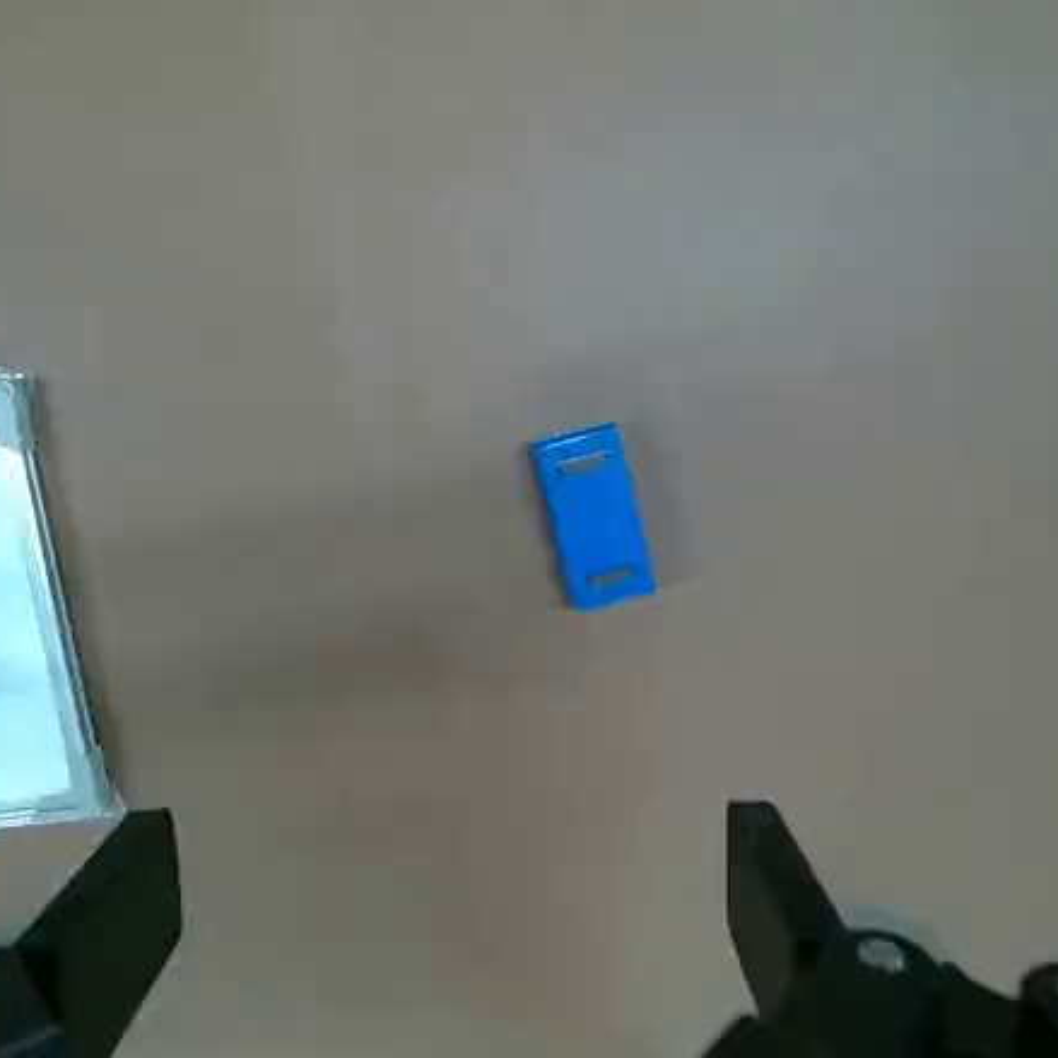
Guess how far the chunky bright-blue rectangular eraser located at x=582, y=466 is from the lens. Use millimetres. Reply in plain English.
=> The distance between the lens and the chunky bright-blue rectangular eraser located at x=582, y=466 is 566 mm.
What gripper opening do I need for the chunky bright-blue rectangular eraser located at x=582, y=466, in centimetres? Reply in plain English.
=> The estimated width of the chunky bright-blue rectangular eraser located at x=582, y=466 is 5.4 cm.
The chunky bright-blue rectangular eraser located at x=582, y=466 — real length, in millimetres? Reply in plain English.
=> A ruler laid along the chunky bright-blue rectangular eraser located at x=582, y=466 would read about 107 mm.
